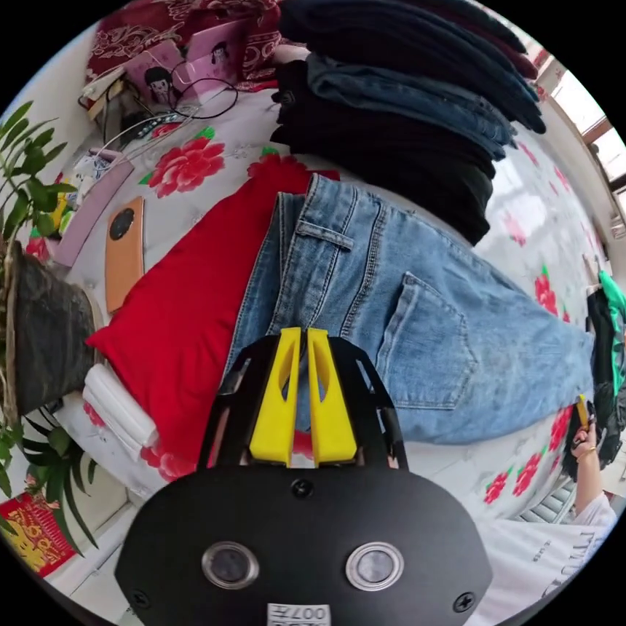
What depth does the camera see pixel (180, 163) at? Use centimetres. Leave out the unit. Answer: 25.3
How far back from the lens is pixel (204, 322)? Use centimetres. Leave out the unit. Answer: 20.5
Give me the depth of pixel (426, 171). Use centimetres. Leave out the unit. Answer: 22.6
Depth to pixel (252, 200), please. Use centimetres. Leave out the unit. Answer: 22.1
